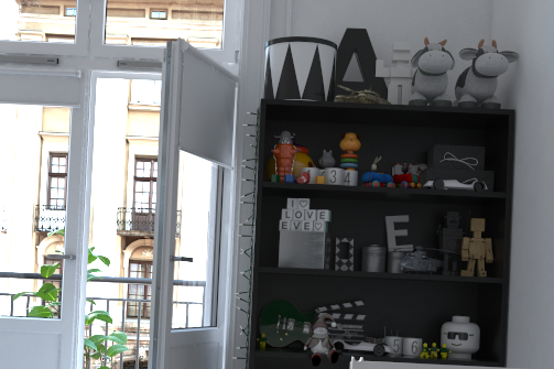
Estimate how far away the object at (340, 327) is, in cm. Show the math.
Edge pixels: (314, 324), (364, 324)
Actual size ≈ 19.3 cm
Size in pixels = 364 - 314 = 50 px
Focal length ≈ 980 px
Distance = focal length × actual size / size in pixels = 980 × 19.3 / 50 = 378.3 cm
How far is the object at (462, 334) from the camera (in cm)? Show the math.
Edge pixels: (459, 315), (459, 359)
Actual size ≈ 16.5 cm
Size in pixels = 359 - 315 = 44 px
Distance = focal length × actual size / size in pixels = 980 × 16.5 / 44 = 367.5 cm
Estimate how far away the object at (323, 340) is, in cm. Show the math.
Edge pixels: (322, 314), (332, 363)
Actual size ≈ 17.9 cm
Size in pixels = √((332 - 322)² + (363 - 314)²) = 50 px
Distance = focal length × actual size / size in pixels = 980 × 17.9 / 50 = 350.8 cm
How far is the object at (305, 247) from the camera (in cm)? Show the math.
Edge pixels: (278, 249), (325, 249)
Actual size ≈ 17.3 cm
Size in pixels = 325 - 278 = 47 px
Distance = focal length × actual size / size in pixels = 980 × 17.3 / 47 = 360.7 cm
